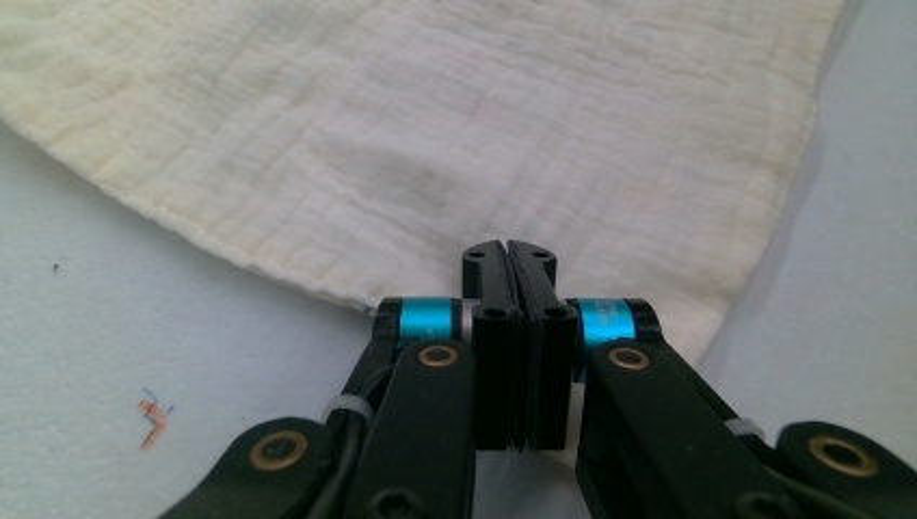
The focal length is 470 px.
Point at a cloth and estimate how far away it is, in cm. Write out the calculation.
Pixel: (433, 130)
Endpoints: (91, 181), (790, 181)
Span in the image = 790 − 91 = 699 px
True span ≈ 19.9 cm
Distance = focal length × true span / span in the image = 470 × 19.9 / 699 = 13.4 cm
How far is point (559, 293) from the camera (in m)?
0.10
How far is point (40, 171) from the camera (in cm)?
14.0
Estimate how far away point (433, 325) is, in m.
0.08
